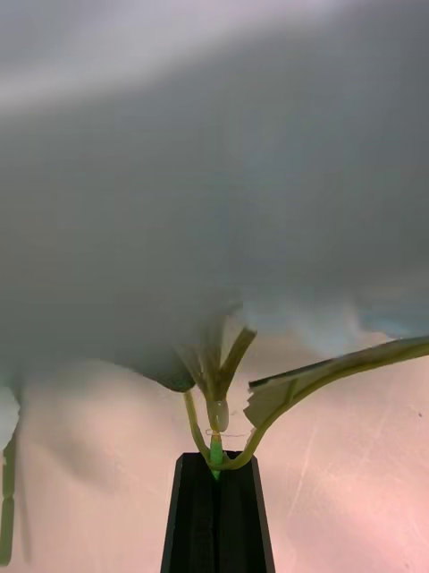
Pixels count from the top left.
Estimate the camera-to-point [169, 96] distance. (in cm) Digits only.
15.4
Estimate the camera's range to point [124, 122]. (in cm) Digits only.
16.1
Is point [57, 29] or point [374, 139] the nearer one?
point [374, 139]
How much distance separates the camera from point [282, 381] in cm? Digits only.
13.9
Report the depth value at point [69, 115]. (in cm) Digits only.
17.1
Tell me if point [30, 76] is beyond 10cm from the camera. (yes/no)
yes
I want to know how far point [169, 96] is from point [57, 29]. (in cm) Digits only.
7.5
